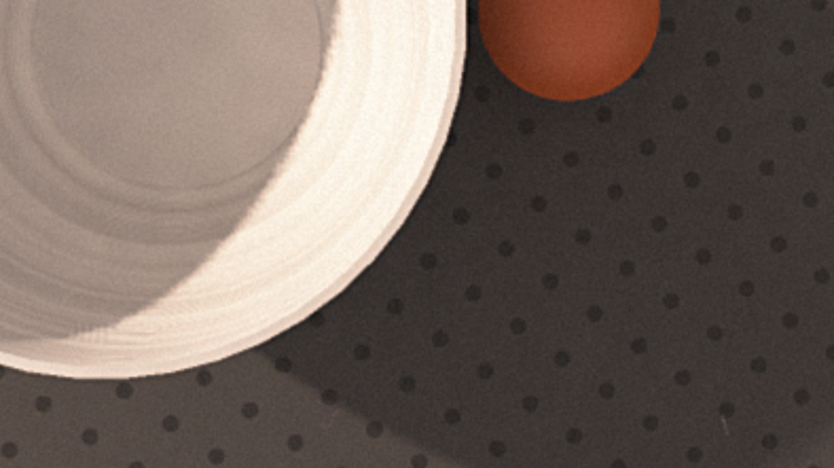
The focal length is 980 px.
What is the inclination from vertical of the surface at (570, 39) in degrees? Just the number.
65
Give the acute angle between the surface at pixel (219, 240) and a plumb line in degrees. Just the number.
46
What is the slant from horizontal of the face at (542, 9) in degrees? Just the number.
24
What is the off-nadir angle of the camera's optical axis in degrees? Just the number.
6
